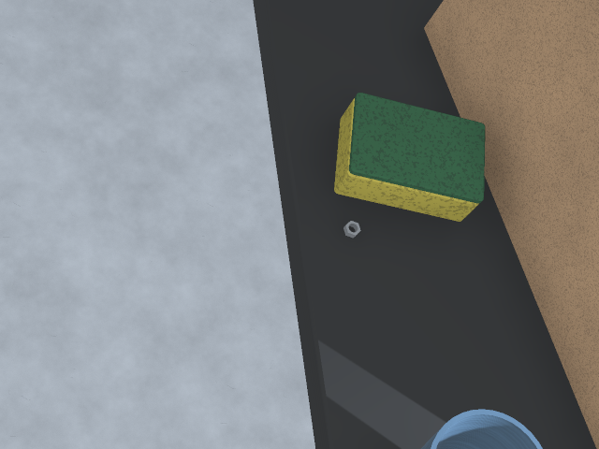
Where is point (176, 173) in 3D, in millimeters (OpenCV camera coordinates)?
(-184, -76, 1683)

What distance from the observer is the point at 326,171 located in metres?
0.78

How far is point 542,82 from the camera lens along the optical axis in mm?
736

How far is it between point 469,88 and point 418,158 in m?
0.09

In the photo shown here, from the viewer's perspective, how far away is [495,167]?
2.637ft

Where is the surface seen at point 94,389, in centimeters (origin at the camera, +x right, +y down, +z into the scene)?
(-27.5, 22.2, 151.3)

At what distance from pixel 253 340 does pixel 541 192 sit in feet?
2.96

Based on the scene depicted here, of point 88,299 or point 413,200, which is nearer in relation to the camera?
point 413,200

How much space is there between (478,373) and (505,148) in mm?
160

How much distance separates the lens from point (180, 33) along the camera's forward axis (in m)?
1.79

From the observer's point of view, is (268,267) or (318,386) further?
(268,267)

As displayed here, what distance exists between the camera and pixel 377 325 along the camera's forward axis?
743mm

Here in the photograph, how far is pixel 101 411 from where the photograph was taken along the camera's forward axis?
150.4 centimetres

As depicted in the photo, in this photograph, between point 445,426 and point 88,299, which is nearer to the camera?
point 445,426

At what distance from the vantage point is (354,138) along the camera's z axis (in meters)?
0.75

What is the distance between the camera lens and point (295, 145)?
781mm

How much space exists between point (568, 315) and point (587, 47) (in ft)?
0.60

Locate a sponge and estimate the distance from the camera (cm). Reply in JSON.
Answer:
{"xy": [410, 157], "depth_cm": 75.9}
